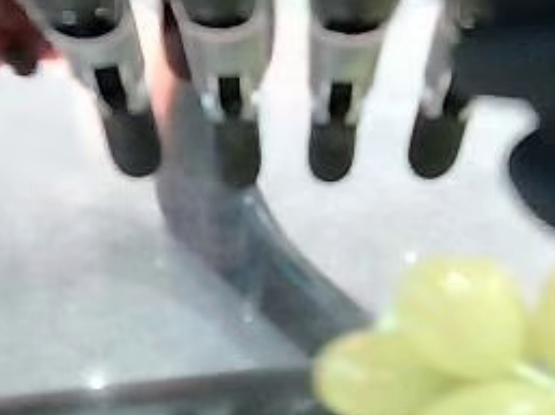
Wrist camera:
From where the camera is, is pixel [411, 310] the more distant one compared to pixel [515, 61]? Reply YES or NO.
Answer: YES
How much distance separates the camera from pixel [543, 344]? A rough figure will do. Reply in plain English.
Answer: 6 inches, roughly.
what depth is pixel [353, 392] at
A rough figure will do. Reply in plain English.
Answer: That's 6 inches.
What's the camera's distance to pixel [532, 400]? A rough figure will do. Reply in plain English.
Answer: Estimated at 6 inches.
